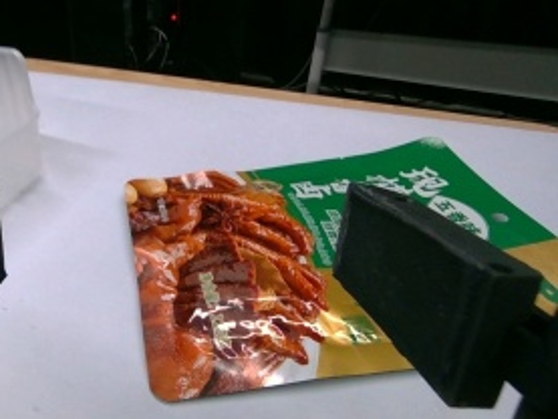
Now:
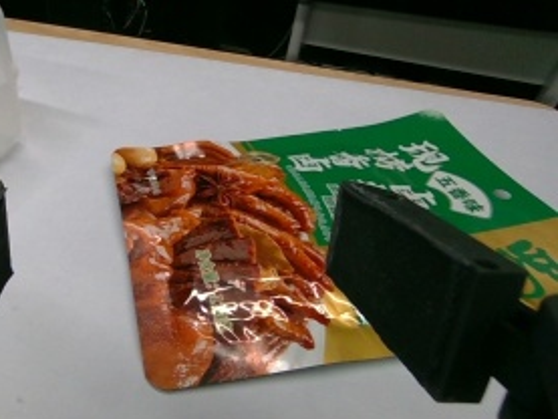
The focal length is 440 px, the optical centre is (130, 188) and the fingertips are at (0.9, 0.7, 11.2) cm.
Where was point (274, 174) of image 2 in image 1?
[276, 201]
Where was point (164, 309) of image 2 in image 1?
[168, 327]
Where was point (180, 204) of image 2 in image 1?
[186, 230]
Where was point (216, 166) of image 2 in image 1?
[221, 194]
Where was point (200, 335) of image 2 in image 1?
[201, 351]
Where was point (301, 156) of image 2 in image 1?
[303, 184]
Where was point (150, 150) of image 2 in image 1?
[160, 180]
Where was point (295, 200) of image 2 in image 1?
[294, 225]
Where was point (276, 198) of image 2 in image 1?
[277, 224]
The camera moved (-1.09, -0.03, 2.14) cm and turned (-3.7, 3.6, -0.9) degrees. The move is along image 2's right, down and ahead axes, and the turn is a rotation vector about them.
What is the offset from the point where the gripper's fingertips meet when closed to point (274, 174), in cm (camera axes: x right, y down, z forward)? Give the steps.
Same point in image 1: (276, 201)
Lens distortion: small
With the camera's turn undone = (276, 201) rotated by (3.7, -3.6, 0.9) degrees = (246, 175)
Shift in x = 246 - 274 = -28 px
Pixels from centre = 246 - 130 = 116 px
Depth = (focal length · move right - pixels from centre · move ahead) / shift = (440 · (-1.09) - 116 · 2.14) / (-28) = (-479.6 - 248.24) / (-28) = -727.84 / (-28) = 26.0 cm
Right of the camera = (x - centre x) · depth / focal length = (274 - 130) · 26.0 / 440 = 8.5 cm
Down from the camera = (y - centre y) · depth / focal length = (174 - 188) · 26.0 / 440 = -0.8 cm
Offset = (right, down, depth) - fingertips = (8.5, -0.8, 26.0) - (0.9, 0.7, 11.2) = (7.6, -1.5, 14.8) cm
Between the fingers? no
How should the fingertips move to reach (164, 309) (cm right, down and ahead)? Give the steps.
Same point in image 1: (168, 327)
Lens distortion: small
With the camera's turn undone = (168, 327) rotated by (3.7, -3.6, 0.9) degrees = (138, 296)
Shift in x = 138 - 164 = -26 px
Pixels from centre = 138 - 130 = 8 px
Depth = (focal length · move right - pixels from centre · move ahead) / shift = (440 · (-1.09) - 8 · 2.14) / (-26) = (-479.6 - 17.12) / (-26) = -496.72 / (-26) = 19.1 cm
Right of the camera = (x - centre x) · depth / focal length = (164 - 130) · 19.1 / 440 = 1.5 cm
Down from the camera = (y - centre y) · depth / focal length = (309 - 188) · 19.1 / 440 = 5.3 cm
Offset = (right, down, depth) - fingertips = (1.5, 5.3, 19.1) - (0.9, 0.7, 11.2) = (0.6, 4.6, 7.9) cm
Between the fingers? no
